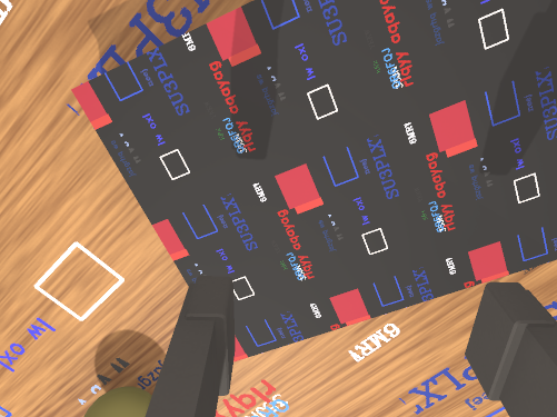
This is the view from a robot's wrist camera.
What's the depth of pixel (3, 325) in this frame?
approx. 184 millimeters
Roughly how far is pixel (341, 125) from the book at pixel (346, 151) in the actual scene?
approx. 9 millimeters
Work out how far the book at pixel (346, 151) is from the camera's viewpoint.
approx. 131 millimeters
What distance separates pixel (29, 27) from pixel (43, 276)?
approx. 99 millimeters
